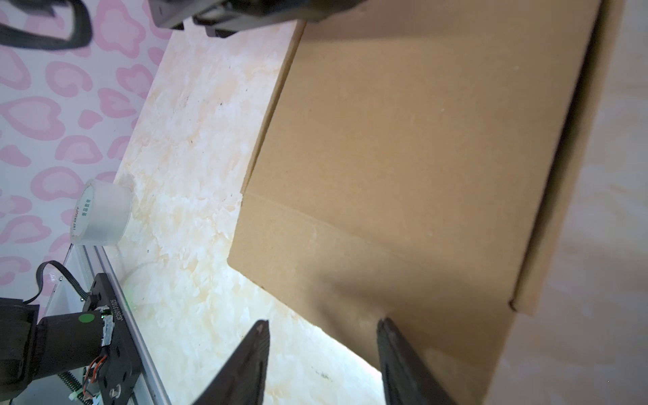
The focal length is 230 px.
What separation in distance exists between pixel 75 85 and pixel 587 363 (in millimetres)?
716

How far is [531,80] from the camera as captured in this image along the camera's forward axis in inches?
3.30

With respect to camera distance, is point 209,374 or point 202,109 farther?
point 202,109

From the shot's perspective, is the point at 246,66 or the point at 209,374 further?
the point at 246,66

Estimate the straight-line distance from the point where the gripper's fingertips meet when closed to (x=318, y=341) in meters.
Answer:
0.07

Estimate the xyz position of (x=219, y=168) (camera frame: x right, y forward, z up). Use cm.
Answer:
(-11.9, 26.2, 3.7)

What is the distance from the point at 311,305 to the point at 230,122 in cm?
23.0

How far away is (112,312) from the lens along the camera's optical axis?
0.31 metres

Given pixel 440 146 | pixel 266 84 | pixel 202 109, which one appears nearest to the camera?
pixel 440 146

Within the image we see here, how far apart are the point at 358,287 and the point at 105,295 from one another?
41.6 cm

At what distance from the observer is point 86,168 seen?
47.6cm

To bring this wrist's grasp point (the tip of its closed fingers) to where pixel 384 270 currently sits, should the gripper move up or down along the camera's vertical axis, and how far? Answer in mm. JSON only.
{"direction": "up", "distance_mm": 22}

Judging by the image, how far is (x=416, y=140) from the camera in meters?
0.10

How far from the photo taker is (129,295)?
1.042ft

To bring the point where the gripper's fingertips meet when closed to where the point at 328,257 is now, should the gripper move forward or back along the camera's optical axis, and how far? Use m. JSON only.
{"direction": "forward", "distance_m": 0.022}

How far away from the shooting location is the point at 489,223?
84 millimetres

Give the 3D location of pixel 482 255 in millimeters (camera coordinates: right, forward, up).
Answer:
(59, 84, -18)

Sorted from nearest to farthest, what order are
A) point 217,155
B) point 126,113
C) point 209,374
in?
point 209,374
point 217,155
point 126,113

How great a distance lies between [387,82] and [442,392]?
116 millimetres

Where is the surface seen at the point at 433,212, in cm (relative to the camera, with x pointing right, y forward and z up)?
(4.6, 9.4, -0.3)

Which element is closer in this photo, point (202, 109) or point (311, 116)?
point (311, 116)

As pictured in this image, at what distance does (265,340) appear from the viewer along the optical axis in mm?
87

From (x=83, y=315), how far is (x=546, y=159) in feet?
1.53

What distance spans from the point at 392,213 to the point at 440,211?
0.02m

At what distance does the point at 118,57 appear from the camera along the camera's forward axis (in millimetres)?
453

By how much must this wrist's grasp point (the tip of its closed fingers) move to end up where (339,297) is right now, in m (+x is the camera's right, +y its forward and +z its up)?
(0.009, 0.017, 0.007)

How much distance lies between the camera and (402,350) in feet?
0.24
